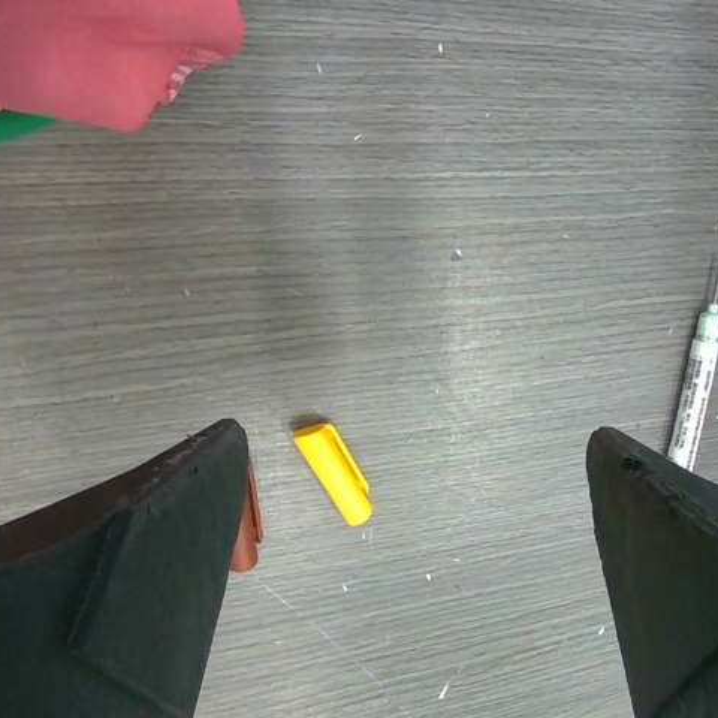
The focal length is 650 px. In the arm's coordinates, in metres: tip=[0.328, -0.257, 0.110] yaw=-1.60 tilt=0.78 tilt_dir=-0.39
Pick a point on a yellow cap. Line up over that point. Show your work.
Yellow cap: pixel (317, 440)
Spot straight below the gripper: (336, 375)
Offset right in the image ≈ -0.008 m
Offset up in the image ≈ -0.021 m
Image right, in the arm's axes = (cos(yaw), sin(yaw)) = (cos(-1.60), sin(-1.60)) = (-0.029, -1.000)
Image up, in the arm's axes = (-sin(yaw), cos(yaw)) = (1.000, -0.029)
Move = offset right · image right + offset up · image up = -0.008 · (-0.029, -1.000) + (-0.021) · (1.000, -0.029) = (-0.021, 0.009) m
Goal = tip + move = (0.328, -0.257) + (-0.021, 0.009) = (0.307, -0.248) m
Distance to move = √((-0.021)² + 0.009²) = 0.023 m
Lined up to begin with (within 0.02 m)? 0.023 ≥ 0.02, so no
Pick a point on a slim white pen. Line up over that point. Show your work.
Slim white pen: pixel (702, 359)
Spot straight below the gripper: (336, 375)
Offset right in the image ≈ 0.153 m
Offset up in the image ≈ 0.000 m
Image right, in the arm's axes = (cos(yaw), sin(yaw)) = (cos(-1.60), sin(-1.60)) = (-0.029, -1.000)
Image up, in the arm's axes = (-sin(yaw), cos(yaw)) = (1.000, -0.029)
Move = offset right · image right + offset up · image up = 0.153 · (-0.029, -1.000) + 0.000 · (1.000, -0.029) = (-0.004, -0.153) m
Goal = tip + move = (0.328, -0.257) + (-0.004, -0.153) = (0.324, -0.410) m
Distance to move = √((-0.004)² + (-0.153)²) = 0.153 m
Lined up to begin with (within 0.02 m)? 0.153 ≥ 0.02, so no
